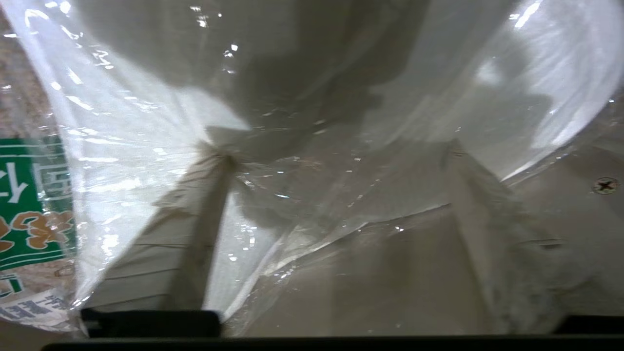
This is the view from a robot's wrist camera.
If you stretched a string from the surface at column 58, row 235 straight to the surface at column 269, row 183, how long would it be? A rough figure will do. ~10 cm
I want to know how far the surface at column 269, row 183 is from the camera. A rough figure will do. It's 15 cm away.
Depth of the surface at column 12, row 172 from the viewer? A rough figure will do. Close to 13 cm.
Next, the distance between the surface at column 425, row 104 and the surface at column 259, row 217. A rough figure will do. 9 cm or so.
